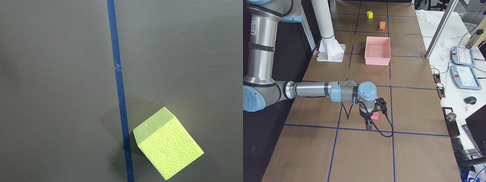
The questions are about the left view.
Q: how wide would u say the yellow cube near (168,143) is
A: ~8.2 cm.
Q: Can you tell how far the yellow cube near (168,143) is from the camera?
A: ~27.9 cm.
